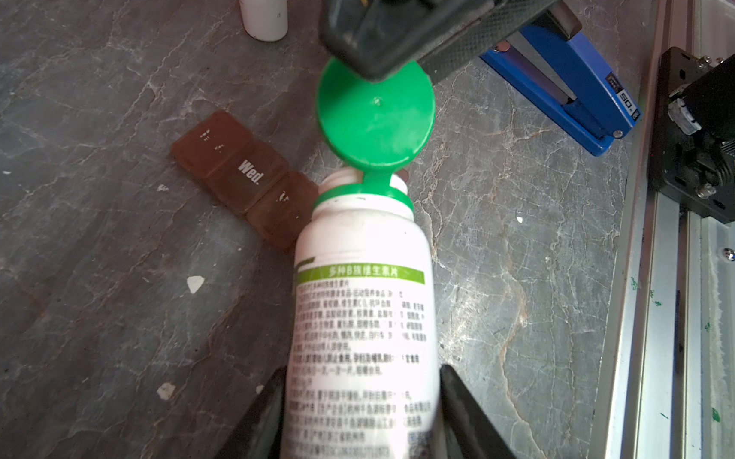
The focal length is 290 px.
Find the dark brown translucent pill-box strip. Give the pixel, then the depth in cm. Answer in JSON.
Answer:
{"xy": [239, 172], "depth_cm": 16.0}

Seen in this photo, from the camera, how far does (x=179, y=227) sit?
166mm

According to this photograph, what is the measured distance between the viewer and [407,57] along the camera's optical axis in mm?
56

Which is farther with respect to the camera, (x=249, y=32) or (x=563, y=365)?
(x=249, y=32)

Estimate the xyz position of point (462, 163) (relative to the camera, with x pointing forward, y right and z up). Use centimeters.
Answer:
(22.3, 7.3, 4.8)

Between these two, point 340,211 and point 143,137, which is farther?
point 143,137

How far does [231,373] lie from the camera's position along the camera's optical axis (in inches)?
5.82

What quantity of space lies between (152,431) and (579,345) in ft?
0.793

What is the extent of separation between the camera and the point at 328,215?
97 mm

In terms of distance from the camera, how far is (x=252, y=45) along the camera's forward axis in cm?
22.2

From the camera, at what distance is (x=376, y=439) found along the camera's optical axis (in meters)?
0.069

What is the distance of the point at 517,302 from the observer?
193 mm

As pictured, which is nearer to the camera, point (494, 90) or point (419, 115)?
point (419, 115)

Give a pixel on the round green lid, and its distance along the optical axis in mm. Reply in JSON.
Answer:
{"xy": [374, 114], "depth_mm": 92}

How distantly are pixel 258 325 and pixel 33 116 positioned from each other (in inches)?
7.27

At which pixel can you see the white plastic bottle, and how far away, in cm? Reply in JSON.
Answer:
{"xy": [361, 311], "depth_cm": 8.0}

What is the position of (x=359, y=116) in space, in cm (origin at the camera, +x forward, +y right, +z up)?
(9.1, -0.3, 3.4)

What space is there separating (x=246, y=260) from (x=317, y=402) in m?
0.113

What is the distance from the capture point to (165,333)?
0.485 ft

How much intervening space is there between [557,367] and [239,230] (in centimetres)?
20.9
